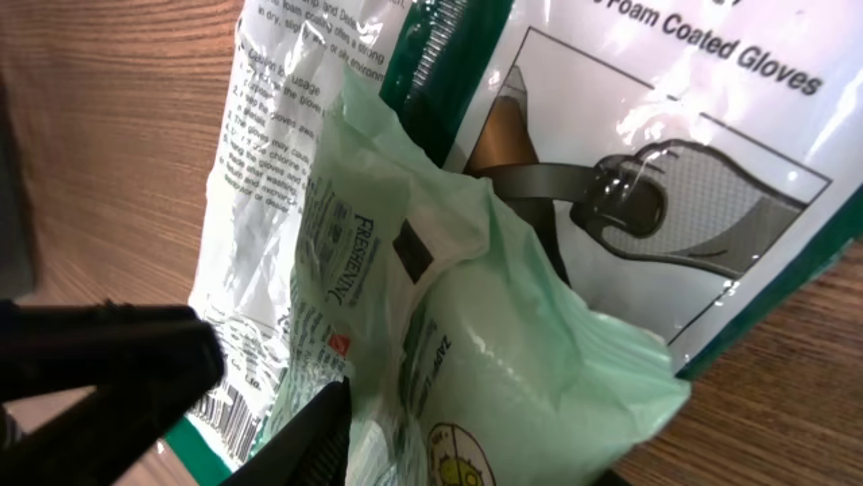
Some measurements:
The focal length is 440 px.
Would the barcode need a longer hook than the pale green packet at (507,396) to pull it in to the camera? Yes
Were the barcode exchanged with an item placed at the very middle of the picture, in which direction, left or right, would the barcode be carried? Right
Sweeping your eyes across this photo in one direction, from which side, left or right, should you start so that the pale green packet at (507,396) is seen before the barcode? Right
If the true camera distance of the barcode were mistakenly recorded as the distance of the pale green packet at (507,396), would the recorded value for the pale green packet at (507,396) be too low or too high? Too high
